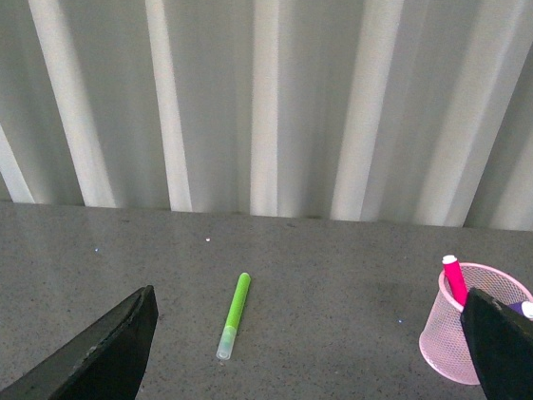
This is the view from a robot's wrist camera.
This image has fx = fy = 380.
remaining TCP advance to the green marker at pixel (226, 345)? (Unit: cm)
22.0 centimeters
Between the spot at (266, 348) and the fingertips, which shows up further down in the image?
the spot at (266, 348)
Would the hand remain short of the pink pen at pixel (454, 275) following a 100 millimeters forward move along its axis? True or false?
true
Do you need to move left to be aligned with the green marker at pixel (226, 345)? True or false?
true
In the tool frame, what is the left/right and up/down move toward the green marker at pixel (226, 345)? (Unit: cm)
5.9 centimeters left, 26.1 centimeters down
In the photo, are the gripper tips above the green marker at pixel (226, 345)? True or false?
true
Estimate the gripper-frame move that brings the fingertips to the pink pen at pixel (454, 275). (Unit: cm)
16.5 centimeters right, 15.2 centimeters down, 20.6 centimeters forward
